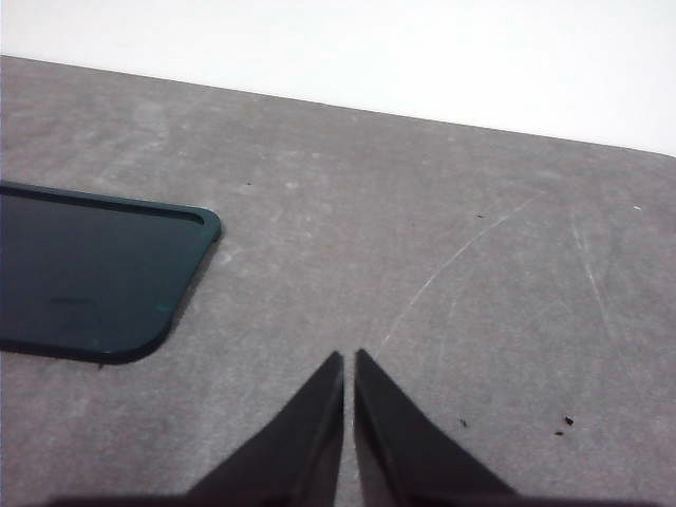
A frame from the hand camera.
(1) For this image, determine the depth of point [81, 157].
Solution: 44.7 cm
(2) For this image, determine the depth of point [67, 23].
Solution: 63.2 cm
(3) For this image, determine the depth of point [207, 440].
Solution: 22.6 cm
(4) For this image, determine the depth of point [501, 292].
Solution: 36.0 cm
(5) For this image, determine the depth of point [470, 402].
Solution: 26.7 cm
